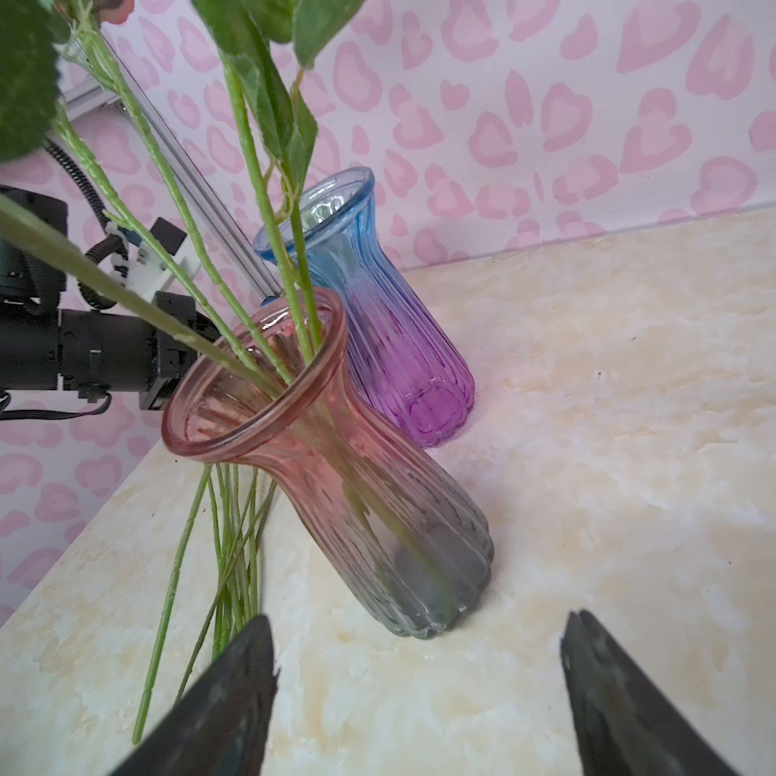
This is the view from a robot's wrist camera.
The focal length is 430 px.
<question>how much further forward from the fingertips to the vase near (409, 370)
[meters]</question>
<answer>0.286 m.</answer>
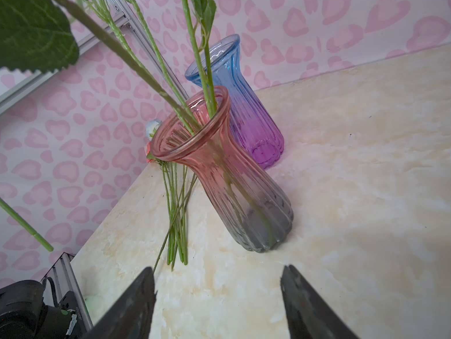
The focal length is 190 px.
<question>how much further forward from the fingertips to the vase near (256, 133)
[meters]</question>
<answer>0.293 m.</answer>
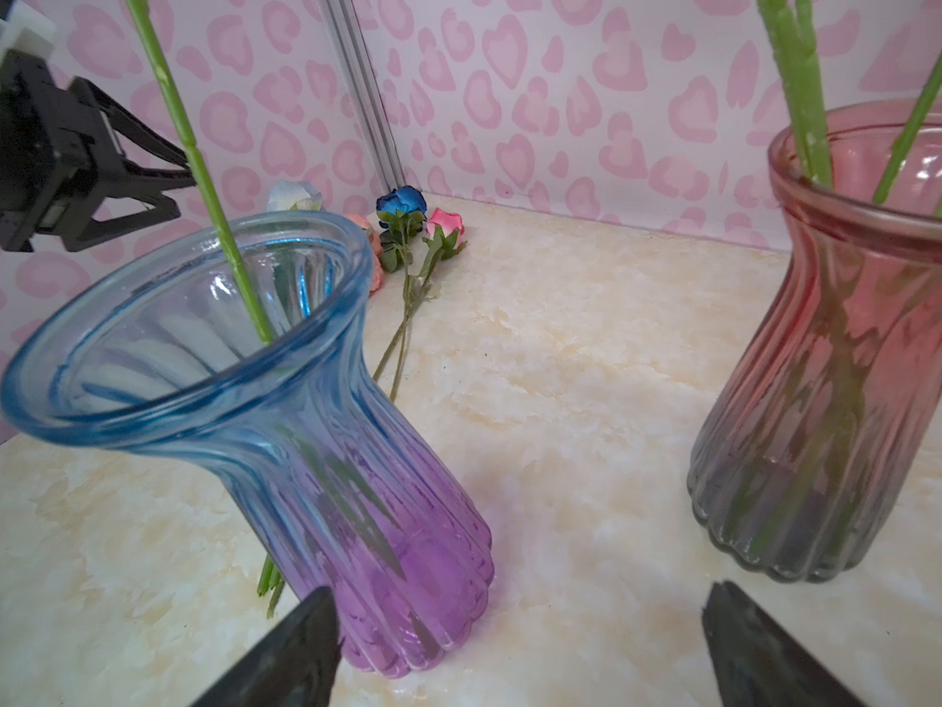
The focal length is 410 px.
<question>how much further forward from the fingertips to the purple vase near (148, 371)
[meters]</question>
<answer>0.062 m.</answer>
